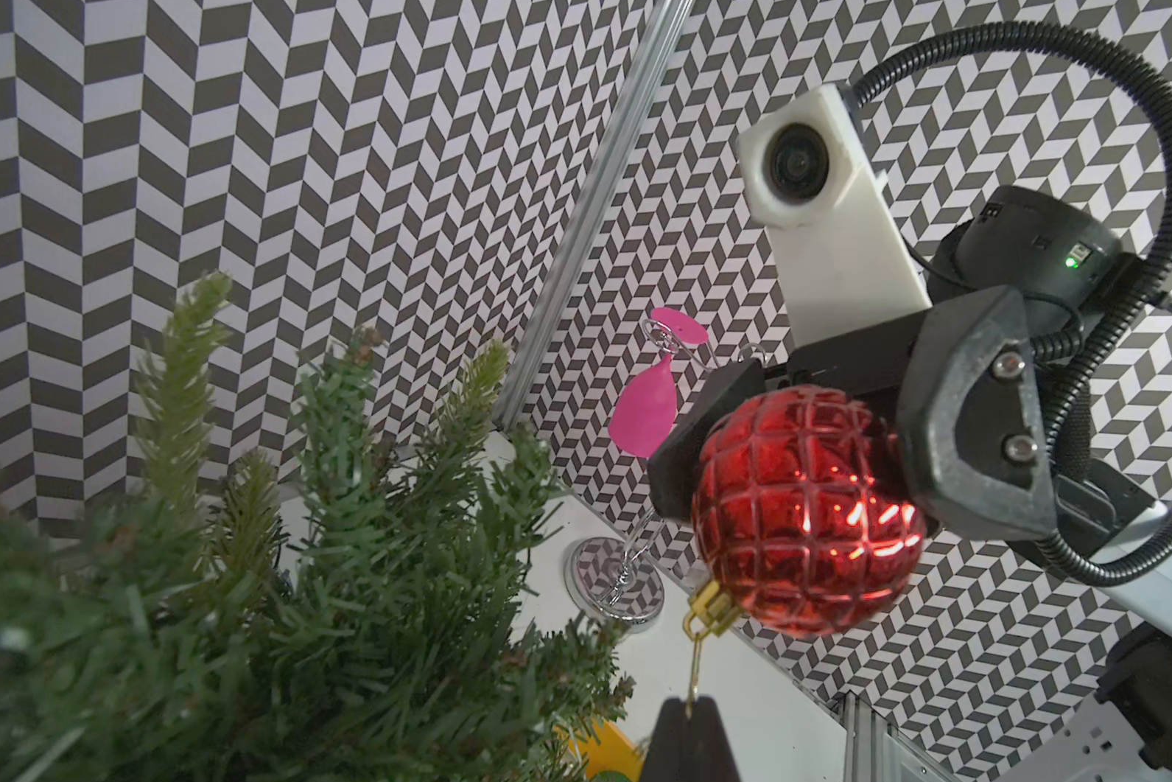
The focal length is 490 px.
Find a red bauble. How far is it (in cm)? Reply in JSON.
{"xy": [810, 528], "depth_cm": 10.8}
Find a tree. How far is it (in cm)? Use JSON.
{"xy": [158, 690], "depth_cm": 9.7}
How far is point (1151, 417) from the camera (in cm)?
55.9
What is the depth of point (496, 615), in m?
0.129
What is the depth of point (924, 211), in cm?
59.2
